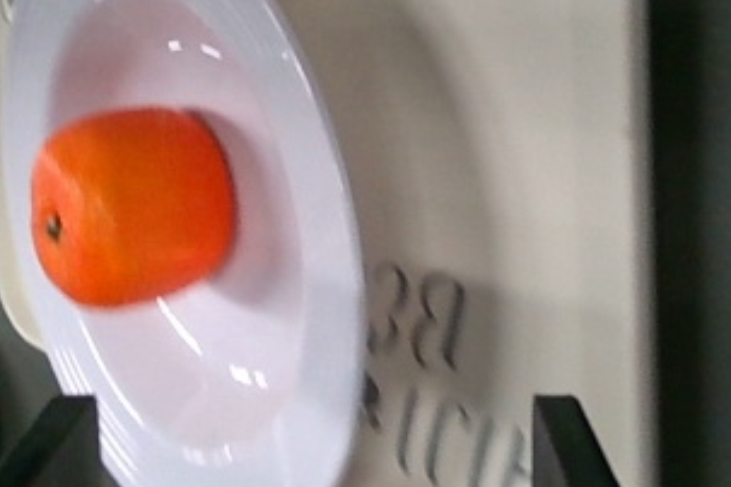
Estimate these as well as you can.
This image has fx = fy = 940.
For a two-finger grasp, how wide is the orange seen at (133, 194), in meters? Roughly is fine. 0.07 m
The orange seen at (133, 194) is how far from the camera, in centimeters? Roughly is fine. 30 cm
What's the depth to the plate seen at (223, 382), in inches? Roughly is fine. 14 in
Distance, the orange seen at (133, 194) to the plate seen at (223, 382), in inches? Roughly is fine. 4 in
